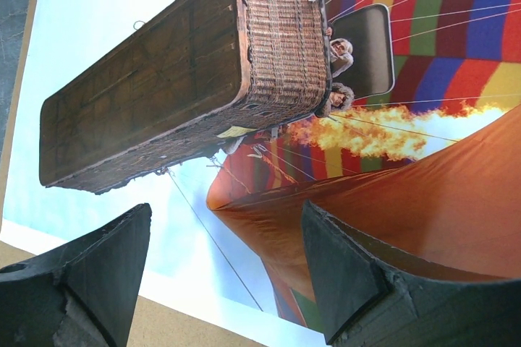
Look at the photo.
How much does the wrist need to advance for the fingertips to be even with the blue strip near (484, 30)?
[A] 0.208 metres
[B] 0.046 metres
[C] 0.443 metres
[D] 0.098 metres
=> B
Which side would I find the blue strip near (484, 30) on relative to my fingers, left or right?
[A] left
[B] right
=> B
